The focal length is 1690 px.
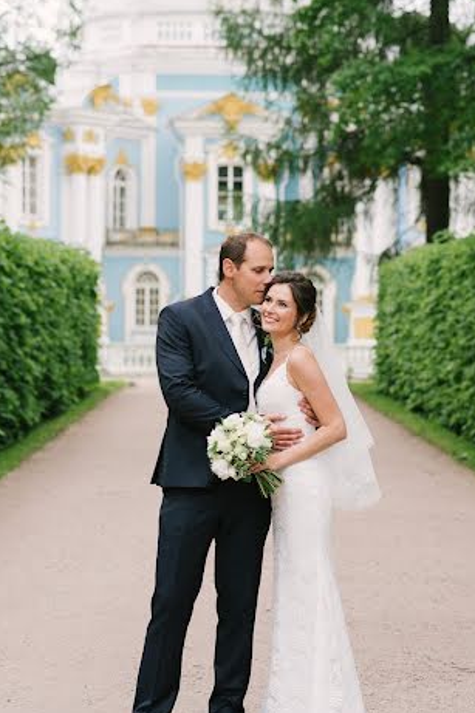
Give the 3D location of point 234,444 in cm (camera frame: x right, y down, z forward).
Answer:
(-1, 29, 552)

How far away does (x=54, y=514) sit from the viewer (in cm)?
1232

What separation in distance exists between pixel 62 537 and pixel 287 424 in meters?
5.50

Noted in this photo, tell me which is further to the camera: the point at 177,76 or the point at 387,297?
the point at 177,76

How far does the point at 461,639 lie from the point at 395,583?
1.57 metres

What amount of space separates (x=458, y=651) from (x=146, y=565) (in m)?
2.90

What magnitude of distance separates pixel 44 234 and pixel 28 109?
26.7 m

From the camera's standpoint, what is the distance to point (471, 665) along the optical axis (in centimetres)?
715

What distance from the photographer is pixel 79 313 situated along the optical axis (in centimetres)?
2436

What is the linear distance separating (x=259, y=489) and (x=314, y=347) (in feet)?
1.77

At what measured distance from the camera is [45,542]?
1086cm

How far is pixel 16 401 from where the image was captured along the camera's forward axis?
1677 cm

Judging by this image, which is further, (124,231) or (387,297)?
(124,231)

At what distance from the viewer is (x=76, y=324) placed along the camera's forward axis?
24.1 metres

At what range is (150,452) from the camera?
1767 centimetres

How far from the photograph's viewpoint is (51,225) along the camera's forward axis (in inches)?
2106

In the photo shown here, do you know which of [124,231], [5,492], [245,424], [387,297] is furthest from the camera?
[124,231]

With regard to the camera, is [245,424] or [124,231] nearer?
[245,424]

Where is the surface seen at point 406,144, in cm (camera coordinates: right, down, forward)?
(257, -323, 2577)

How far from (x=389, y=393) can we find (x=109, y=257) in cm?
2813

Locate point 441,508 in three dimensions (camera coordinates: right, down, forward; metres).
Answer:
(1.55, 1.15, 12.77)

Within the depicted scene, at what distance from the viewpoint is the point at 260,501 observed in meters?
5.90

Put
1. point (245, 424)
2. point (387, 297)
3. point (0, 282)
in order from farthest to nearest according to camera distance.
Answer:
point (387, 297) > point (0, 282) > point (245, 424)
